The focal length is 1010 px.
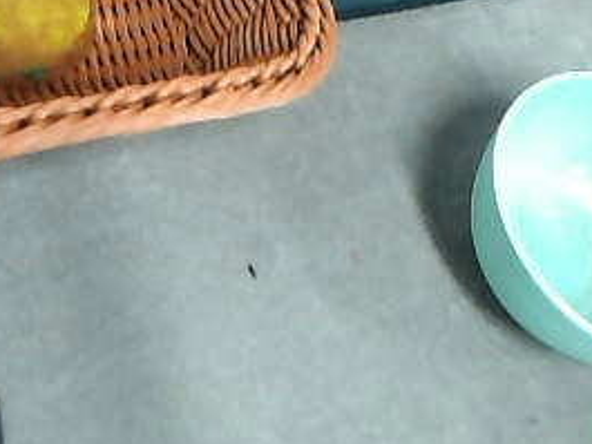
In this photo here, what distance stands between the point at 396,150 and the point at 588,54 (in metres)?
0.131

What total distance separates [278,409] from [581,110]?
186 mm

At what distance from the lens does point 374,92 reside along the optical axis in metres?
0.436

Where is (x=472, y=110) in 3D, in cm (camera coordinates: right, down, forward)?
(7.9, -5.0, 45.2)

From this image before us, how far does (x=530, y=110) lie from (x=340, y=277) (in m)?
0.108

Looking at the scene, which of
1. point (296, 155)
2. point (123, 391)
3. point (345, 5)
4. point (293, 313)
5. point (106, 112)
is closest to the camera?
point (106, 112)

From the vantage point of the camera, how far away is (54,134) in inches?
12.20

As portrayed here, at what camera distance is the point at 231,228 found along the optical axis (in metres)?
0.383

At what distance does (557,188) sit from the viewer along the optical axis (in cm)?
44.9

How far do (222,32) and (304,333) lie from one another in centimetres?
12.0

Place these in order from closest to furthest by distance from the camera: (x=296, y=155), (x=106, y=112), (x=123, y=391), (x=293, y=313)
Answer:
(x=106, y=112), (x=123, y=391), (x=293, y=313), (x=296, y=155)

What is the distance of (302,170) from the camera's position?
15.98 inches

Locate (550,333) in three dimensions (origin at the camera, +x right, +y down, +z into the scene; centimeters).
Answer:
(9.5, 4.2, 38.1)

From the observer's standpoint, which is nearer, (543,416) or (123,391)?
(123,391)

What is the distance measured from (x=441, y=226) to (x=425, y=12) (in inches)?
4.33

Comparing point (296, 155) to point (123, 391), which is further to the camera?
point (296, 155)

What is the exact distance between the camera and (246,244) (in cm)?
38.3

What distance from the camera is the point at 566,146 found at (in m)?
0.449

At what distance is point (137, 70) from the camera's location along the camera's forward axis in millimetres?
387

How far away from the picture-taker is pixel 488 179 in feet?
1.250

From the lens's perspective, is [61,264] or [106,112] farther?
[61,264]

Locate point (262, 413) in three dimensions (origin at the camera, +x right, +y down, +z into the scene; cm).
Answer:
(-1.2, 6.7, 35.8)

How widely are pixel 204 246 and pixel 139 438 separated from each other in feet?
0.244
